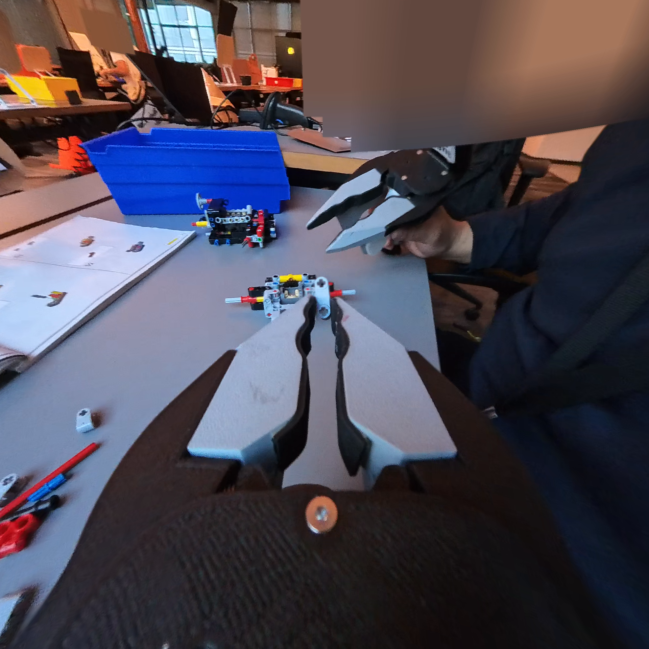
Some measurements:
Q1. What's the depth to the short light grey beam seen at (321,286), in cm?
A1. I'd estimate 14.6 cm.

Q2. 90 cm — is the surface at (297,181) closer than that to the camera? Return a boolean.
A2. True

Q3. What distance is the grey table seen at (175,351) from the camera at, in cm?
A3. Its depth is about 23.8 cm.

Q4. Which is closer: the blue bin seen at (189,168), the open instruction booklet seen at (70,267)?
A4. Going with the open instruction booklet.

